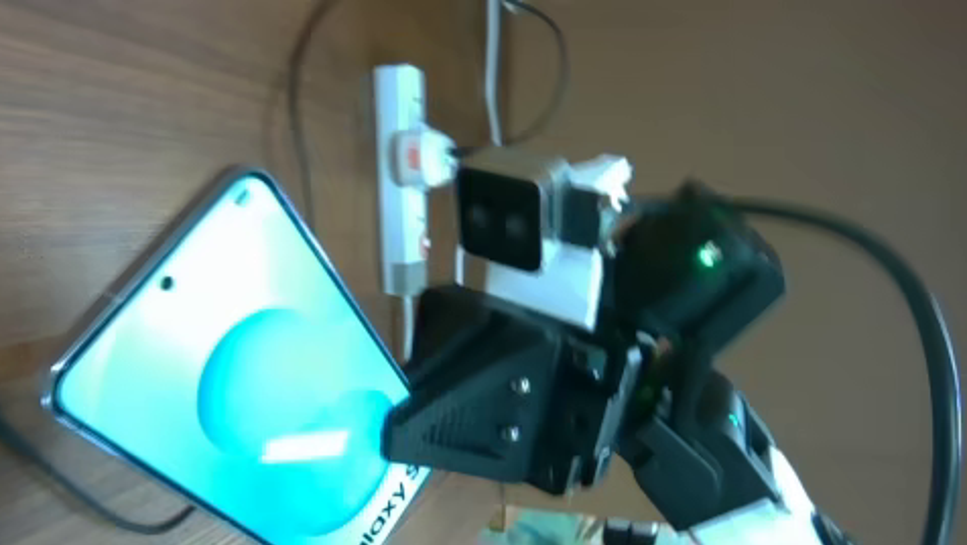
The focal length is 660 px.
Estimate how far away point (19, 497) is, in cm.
29.4
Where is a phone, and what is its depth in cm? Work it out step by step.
Position in the image: (230, 379)
Endpoints: (190, 499), (337, 277)
Size in the image = √((337 − 190)² + (499 − 277)²) = 266 px
True size ≈ 6.7 cm
Depth = focal length × true size / size in the image = 660 × 6.7 / 266 = 16.6 cm
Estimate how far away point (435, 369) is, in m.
0.245
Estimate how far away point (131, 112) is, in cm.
33.3
